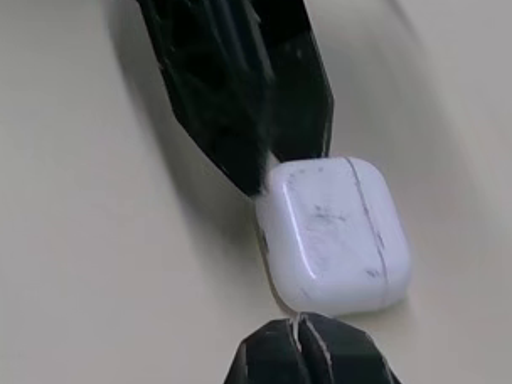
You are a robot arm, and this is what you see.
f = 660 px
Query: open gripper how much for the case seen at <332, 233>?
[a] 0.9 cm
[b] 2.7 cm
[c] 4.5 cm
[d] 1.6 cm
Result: c
